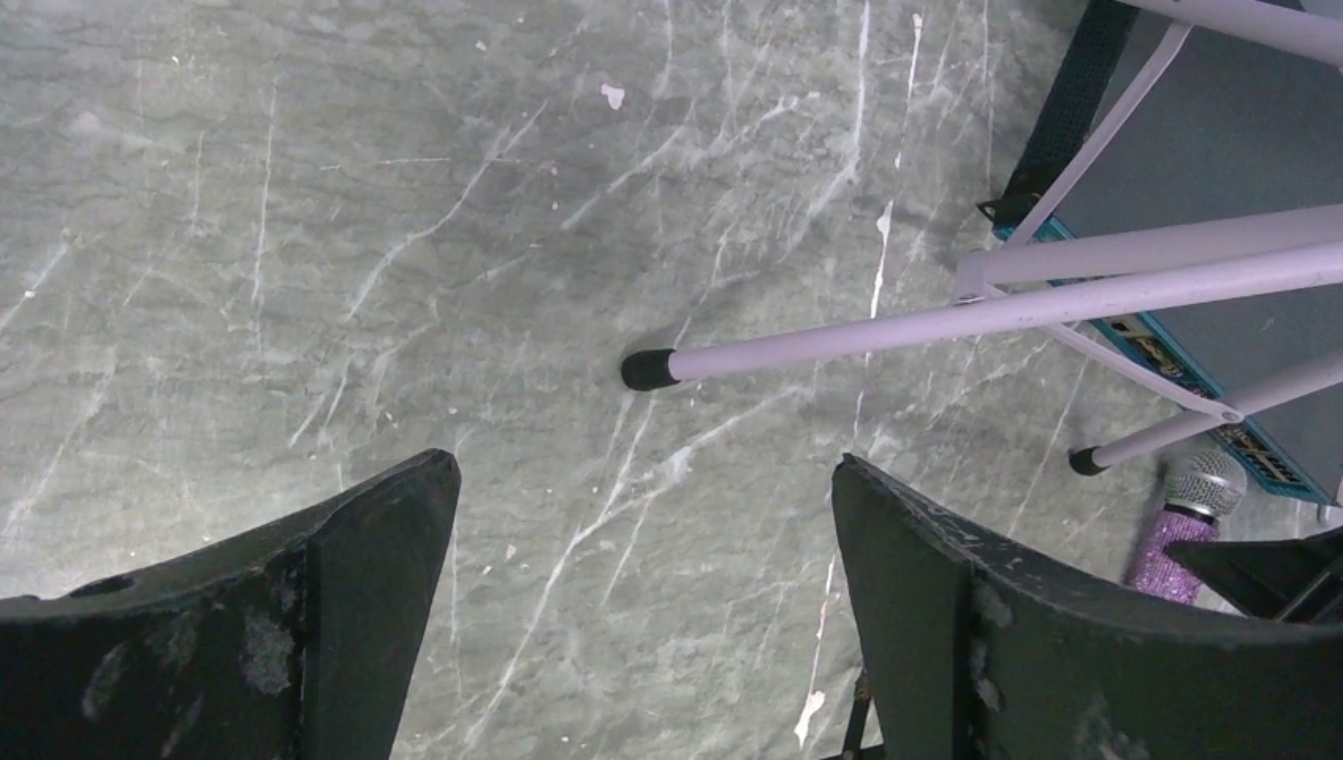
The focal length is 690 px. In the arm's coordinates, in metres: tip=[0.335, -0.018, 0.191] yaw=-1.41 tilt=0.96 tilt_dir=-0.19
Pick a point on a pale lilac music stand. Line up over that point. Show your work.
Pale lilac music stand: at (1232, 262)
Where the gripper would land: (480, 416)
Offset right in the image ≈ 0.197 m
Offset up in the image ≈ 0.057 m
Image right, in the arm's axes = (cos(yaw), sin(yaw)) = (cos(-1.41), sin(-1.41)) = (0.160, -0.987)
Image up, in the arm's axes = (-sin(yaw), cos(yaw)) = (0.987, 0.160)
Move = offset right × image right + offset up × image up = 0.197 × (0.160, -0.987) + 0.057 × (0.987, 0.160) = (0.088, -0.185) m
Goal = tip + move = (0.335, -0.018) + (0.088, -0.185) = (0.423, -0.203) m
Length of the move = √(0.088² + (-0.185)²) = 0.205 m
Lined up before moving (within 0.02 m)? 0.205 ≥ 0.02, so no
